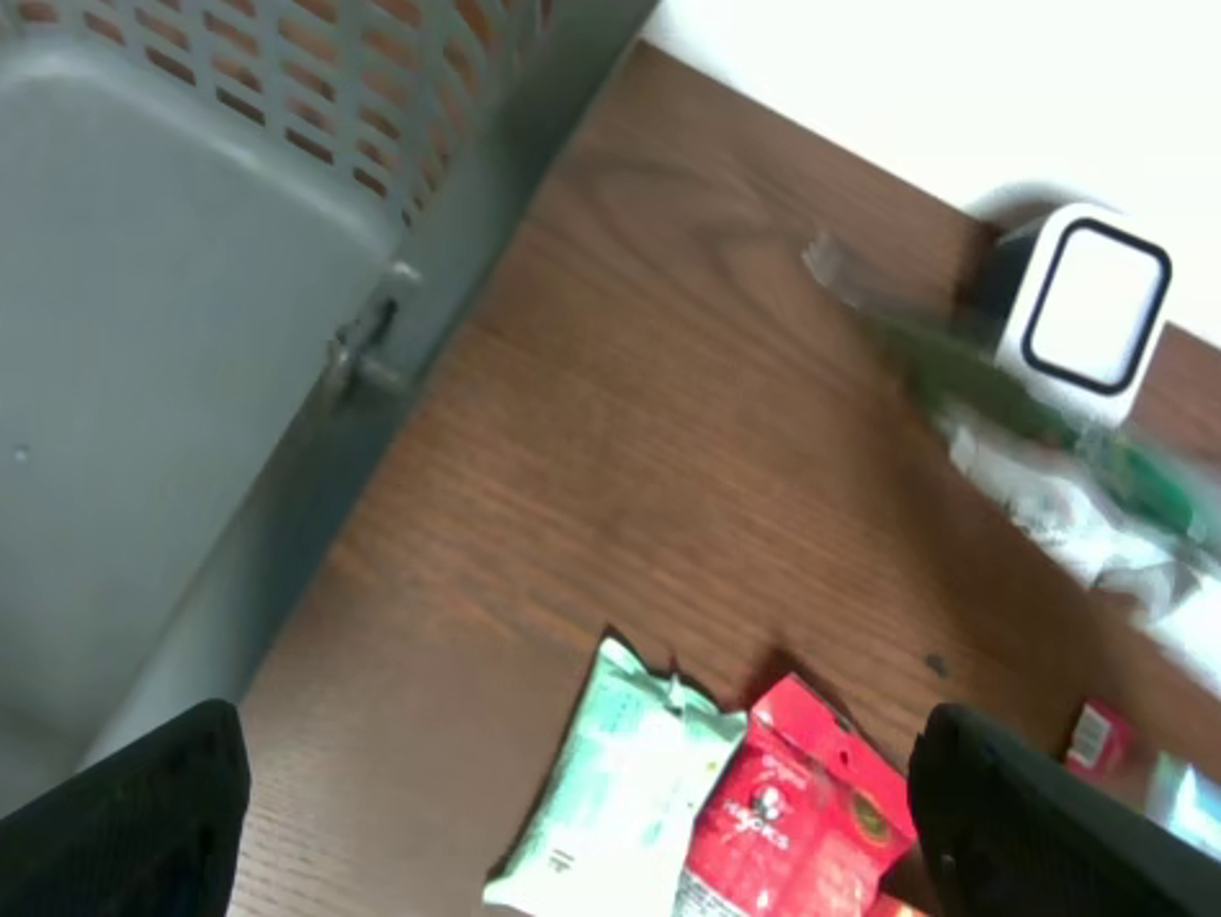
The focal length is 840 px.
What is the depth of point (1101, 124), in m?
0.438
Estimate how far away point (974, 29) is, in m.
0.415
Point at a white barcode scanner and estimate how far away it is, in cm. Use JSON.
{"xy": [1072, 282], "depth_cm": 44.3}
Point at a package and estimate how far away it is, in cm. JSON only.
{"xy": [650, 745], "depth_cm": 39.8}
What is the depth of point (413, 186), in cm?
38.1
